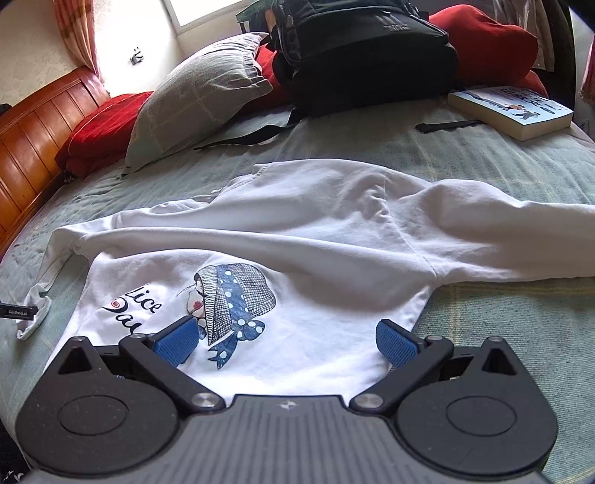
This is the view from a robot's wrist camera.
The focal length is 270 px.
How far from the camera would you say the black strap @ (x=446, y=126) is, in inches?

13.6 inches

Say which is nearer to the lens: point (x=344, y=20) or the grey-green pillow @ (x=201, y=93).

point (x=344, y=20)

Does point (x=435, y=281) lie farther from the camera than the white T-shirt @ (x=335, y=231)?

no

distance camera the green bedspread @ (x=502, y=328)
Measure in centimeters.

14.1 centimeters

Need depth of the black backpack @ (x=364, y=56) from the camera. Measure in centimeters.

34.2 centimeters

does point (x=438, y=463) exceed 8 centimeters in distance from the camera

no

